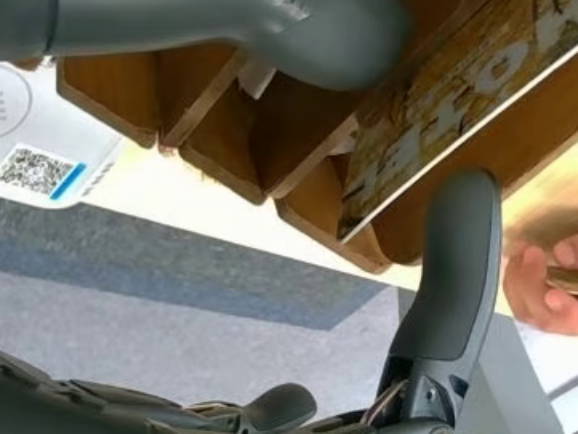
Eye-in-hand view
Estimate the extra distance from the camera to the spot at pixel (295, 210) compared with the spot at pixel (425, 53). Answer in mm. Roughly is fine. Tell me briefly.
Roughly 30 mm farther from the camera.
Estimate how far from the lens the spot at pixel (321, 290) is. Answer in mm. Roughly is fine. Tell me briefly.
Roughly 2020 mm from the viewpoint.
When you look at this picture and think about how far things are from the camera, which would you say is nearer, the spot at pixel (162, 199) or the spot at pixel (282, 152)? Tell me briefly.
It's the spot at pixel (282, 152).
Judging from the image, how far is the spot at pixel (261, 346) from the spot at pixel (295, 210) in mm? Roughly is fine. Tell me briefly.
It's about 2174 mm.
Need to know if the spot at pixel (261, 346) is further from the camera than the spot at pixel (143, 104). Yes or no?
yes
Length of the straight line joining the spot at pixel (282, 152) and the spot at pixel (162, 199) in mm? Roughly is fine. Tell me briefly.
roughly 188 mm
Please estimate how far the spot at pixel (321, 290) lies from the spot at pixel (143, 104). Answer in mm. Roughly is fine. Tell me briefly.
Straight line: 1892 mm.
